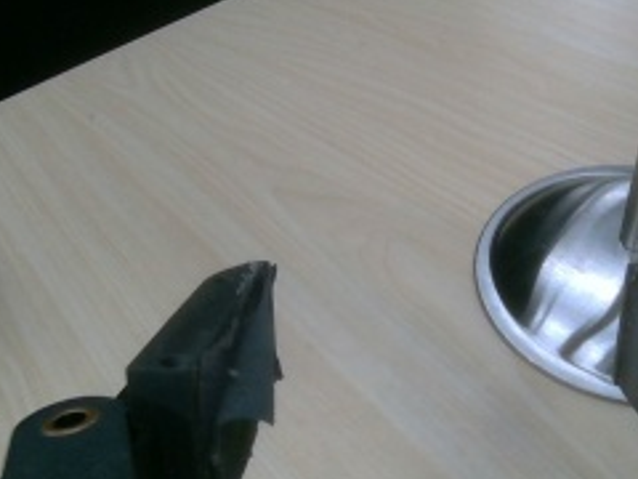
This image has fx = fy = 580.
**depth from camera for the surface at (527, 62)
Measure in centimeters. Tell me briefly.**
The camera is 39.2 cm from the surface at (527, 62).

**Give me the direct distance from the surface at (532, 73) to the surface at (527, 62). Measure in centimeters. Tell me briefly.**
Around 1.4 cm, point to point.

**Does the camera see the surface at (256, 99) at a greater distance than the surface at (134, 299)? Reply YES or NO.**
YES

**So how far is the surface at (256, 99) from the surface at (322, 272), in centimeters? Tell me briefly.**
About 18.1 cm, straight-line.

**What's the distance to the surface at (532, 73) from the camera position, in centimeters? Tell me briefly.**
About 38.2 cm from the camera.

